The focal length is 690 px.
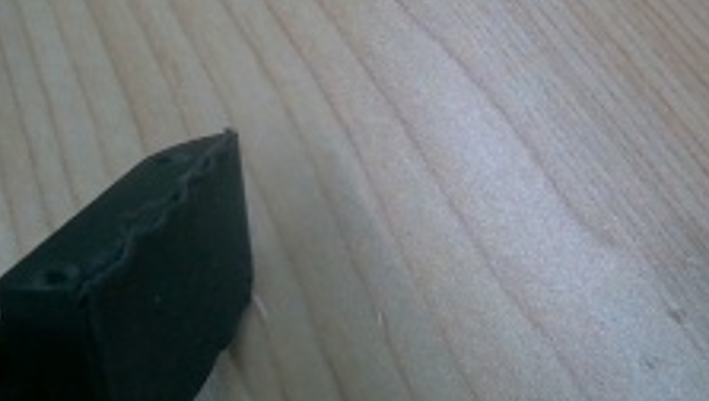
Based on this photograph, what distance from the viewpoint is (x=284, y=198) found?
109mm

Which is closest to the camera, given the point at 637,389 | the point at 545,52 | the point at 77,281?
the point at 77,281

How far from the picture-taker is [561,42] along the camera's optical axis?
11.2cm

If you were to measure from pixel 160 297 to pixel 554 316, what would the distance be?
0.05m

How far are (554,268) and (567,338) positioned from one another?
0.01 meters

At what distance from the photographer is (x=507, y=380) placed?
0.305 ft

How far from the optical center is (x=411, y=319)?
0.10 metres

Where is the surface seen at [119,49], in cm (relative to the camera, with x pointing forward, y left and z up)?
(12.5, 3.9, 2.6)

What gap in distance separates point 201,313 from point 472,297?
3.7 cm

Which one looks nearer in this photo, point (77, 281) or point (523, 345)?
point (77, 281)

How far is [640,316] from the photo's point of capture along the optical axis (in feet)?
0.30

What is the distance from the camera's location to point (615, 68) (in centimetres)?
10.8

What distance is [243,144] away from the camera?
113mm

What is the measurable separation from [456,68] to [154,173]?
5.5 centimetres

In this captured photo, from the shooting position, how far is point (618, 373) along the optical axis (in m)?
0.09

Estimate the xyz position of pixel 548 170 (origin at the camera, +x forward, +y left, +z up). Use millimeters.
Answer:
(103, -30, 5)

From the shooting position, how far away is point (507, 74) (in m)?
0.11

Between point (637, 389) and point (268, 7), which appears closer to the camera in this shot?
point (637, 389)

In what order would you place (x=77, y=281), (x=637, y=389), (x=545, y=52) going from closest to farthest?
(x=77, y=281), (x=637, y=389), (x=545, y=52)

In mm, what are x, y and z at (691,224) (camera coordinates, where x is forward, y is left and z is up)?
(96, -50, -4)

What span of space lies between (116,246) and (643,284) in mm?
68
